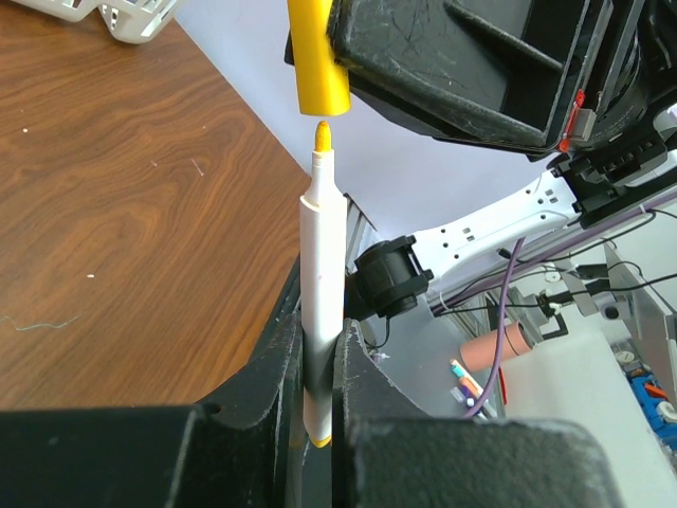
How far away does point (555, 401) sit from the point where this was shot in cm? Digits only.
258.6
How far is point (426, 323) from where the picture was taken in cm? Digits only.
81.8
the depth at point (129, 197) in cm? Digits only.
40.1
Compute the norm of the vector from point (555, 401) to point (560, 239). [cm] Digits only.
226.4
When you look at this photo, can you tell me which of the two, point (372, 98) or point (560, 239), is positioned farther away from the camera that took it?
point (560, 239)
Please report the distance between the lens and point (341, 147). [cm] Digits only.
75.8
